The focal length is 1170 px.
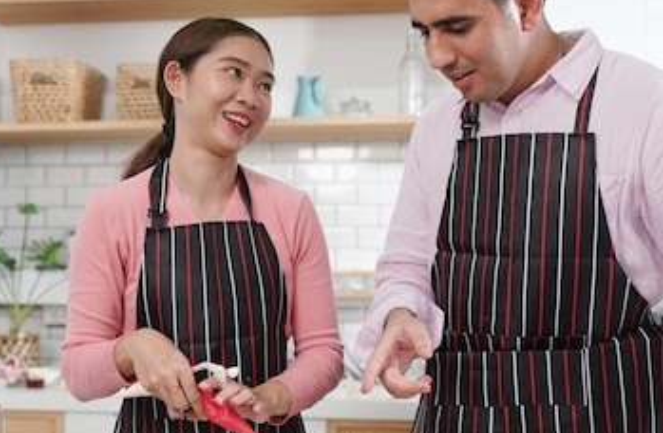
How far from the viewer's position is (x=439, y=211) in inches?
89.1

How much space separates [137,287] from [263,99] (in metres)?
0.47

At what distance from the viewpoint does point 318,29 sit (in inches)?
181

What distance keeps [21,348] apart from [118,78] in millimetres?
1087

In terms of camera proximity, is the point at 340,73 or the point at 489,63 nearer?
the point at 489,63

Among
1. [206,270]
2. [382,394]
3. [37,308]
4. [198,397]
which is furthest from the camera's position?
[37,308]

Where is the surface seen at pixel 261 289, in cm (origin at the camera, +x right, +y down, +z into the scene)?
(-15, 15, 243)

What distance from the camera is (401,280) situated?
227 centimetres

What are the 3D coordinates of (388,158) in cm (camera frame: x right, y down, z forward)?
(22, -22, 453)

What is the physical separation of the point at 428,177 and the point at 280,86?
2394mm

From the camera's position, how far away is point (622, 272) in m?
2.07

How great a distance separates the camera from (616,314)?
2.08 m

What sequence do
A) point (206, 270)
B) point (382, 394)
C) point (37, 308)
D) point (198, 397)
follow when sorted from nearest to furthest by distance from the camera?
1. point (198, 397)
2. point (206, 270)
3. point (382, 394)
4. point (37, 308)

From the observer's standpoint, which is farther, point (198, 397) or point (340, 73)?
point (340, 73)

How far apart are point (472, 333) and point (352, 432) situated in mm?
1645

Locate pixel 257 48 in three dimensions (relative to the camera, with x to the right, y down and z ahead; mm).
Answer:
(-155, -351, 2437)

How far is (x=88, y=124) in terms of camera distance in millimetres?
4293

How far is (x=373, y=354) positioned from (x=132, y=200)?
0.70m

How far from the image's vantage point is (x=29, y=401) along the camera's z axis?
388 cm

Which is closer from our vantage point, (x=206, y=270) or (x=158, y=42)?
(x=206, y=270)

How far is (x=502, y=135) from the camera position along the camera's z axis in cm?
216

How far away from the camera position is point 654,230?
2055mm

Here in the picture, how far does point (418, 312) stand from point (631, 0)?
2.20m
